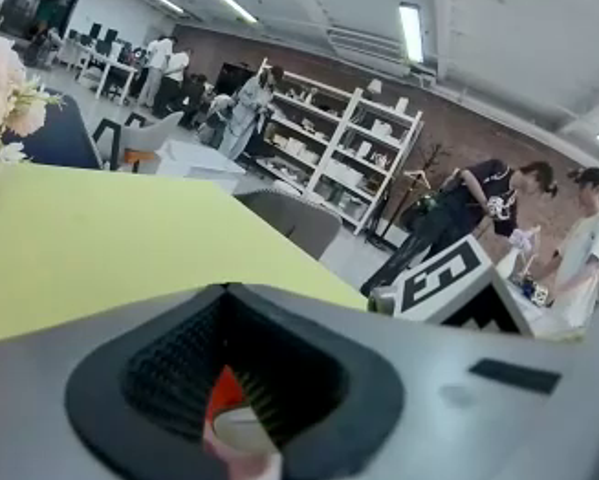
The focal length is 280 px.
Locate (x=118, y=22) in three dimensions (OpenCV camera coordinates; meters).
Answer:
(-3.052, -3.702, 3.082)

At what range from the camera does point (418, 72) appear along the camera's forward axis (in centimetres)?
356.4

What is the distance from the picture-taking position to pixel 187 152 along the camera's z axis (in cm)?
200.2

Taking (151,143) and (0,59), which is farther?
(151,143)

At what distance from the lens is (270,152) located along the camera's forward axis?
4638mm

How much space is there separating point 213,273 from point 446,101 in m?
4.631

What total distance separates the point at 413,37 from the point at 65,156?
334.9 centimetres

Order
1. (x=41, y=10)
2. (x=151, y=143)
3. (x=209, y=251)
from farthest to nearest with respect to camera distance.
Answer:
(x=41, y=10)
(x=151, y=143)
(x=209, y=251)

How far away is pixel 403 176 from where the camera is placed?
13.741 feet

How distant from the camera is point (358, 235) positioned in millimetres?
4351

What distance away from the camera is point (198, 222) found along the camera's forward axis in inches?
18.86

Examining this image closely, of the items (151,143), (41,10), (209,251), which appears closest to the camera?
(209,251)

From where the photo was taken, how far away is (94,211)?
12.59 inches

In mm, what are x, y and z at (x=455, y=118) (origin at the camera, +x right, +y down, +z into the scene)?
(2403, -1617, 3810)

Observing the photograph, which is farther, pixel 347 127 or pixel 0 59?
pixel 347 127

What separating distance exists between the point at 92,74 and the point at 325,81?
166.13 inches

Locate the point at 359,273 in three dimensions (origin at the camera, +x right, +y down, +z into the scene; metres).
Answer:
(0.646, 0.369, 3.173)

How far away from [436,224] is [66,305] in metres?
2.181

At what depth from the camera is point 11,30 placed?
2143 millimetres

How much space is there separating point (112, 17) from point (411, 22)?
479.1 centimetres

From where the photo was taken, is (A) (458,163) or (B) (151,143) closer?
(B) (151,143)

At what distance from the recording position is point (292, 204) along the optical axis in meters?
0.793

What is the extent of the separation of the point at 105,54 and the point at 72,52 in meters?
0.942
